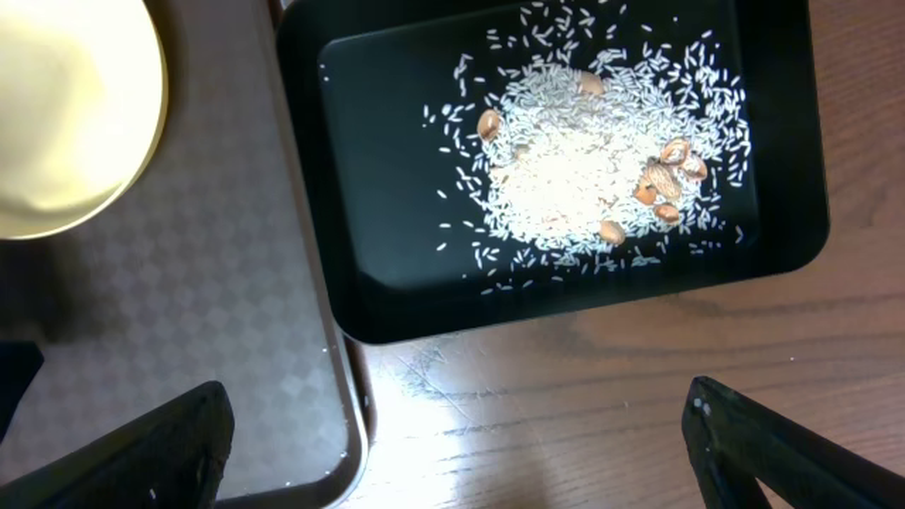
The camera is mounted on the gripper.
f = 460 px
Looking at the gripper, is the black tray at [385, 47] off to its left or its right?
left
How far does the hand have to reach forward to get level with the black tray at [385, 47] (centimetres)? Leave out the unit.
22.4
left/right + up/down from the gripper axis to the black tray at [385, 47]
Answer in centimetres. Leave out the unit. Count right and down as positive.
(-3.9, -6.9)
